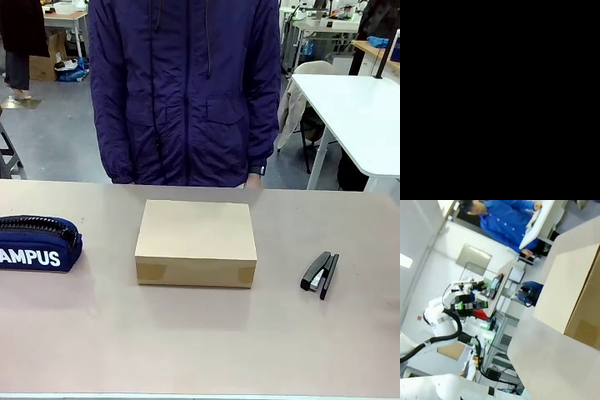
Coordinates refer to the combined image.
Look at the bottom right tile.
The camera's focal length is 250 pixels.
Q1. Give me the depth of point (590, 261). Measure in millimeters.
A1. 439 millimeters.

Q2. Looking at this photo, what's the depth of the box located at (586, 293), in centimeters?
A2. 43.2 centimeters.

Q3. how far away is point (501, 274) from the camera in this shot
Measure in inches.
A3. 97.0 inches.

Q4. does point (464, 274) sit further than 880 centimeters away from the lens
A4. No.

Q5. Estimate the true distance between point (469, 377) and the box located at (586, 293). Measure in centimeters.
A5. 225.7 centimeters.

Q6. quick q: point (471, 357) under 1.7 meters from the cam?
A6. No.

